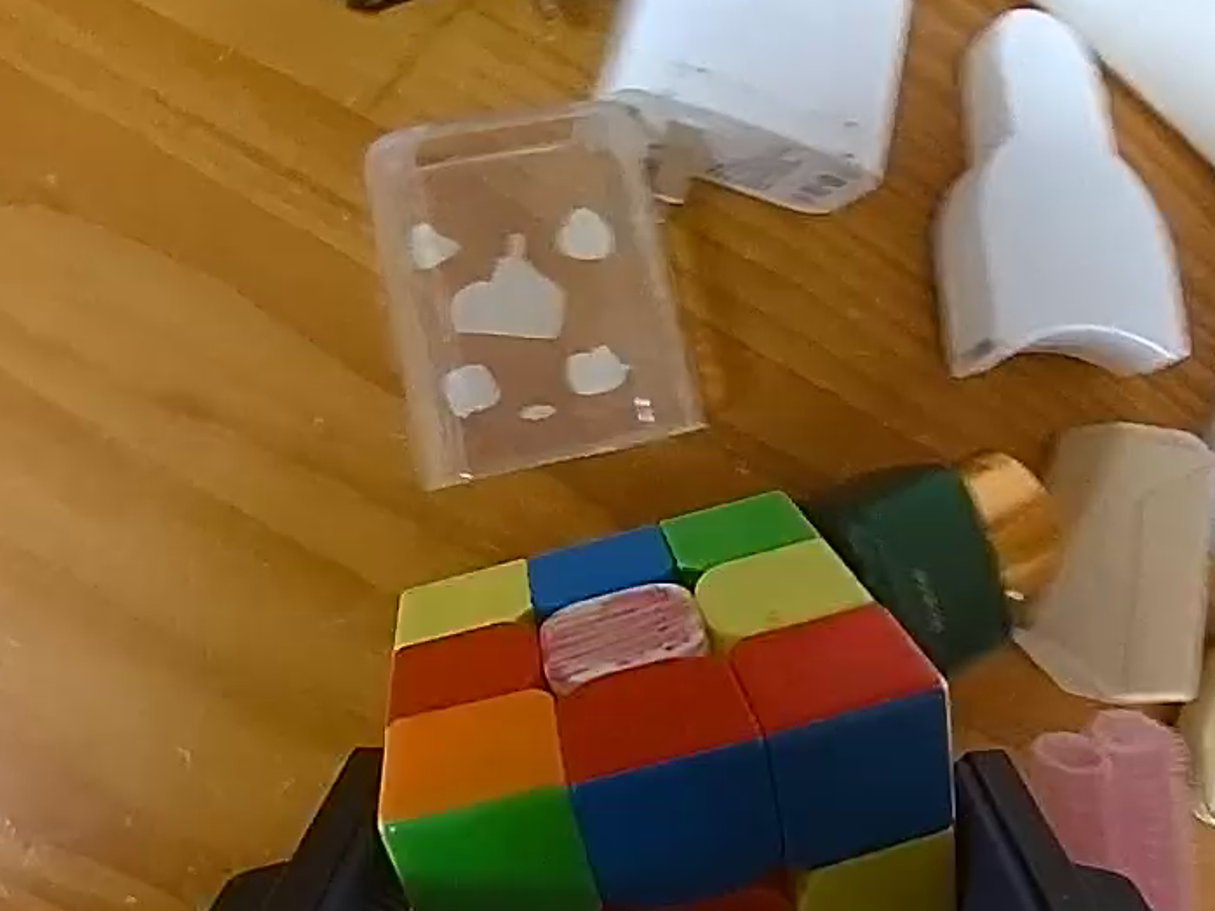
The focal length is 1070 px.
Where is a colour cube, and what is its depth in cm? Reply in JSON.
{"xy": [664, 791], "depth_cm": 9.3}
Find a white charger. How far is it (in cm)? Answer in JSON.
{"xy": [759, 28], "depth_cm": 18.2}
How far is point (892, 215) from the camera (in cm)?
22.3
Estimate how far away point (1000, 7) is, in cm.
23.6
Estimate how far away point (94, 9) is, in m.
0.174
